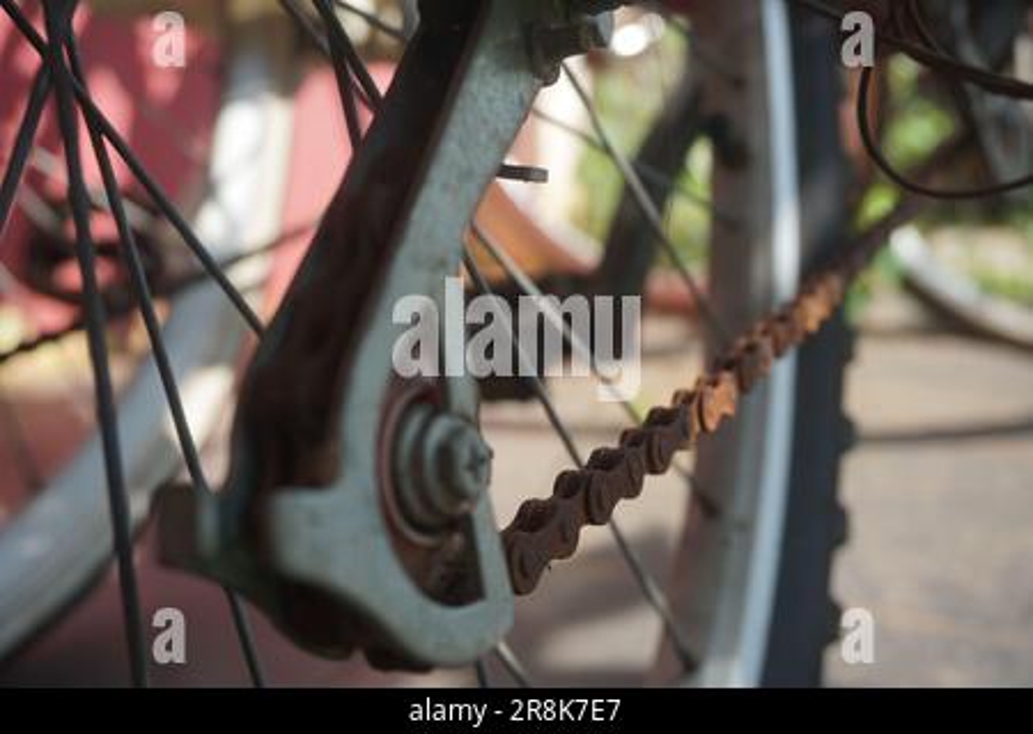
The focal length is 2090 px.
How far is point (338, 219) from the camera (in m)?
0.57
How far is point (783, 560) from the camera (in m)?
0.91
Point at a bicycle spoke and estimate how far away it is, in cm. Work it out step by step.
Location: (154, 342)
Opposite edges: (67, 40), (260, 682)
Apparent span = sqrt((260 - 67)^2 + (682 - 40)^2) = 670 px
Real span ≈ 21.0 cm
Distance = focal length * real span / apparent span = 2090 * 21.0 / 670 = 65.5 cm
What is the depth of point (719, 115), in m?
0.96
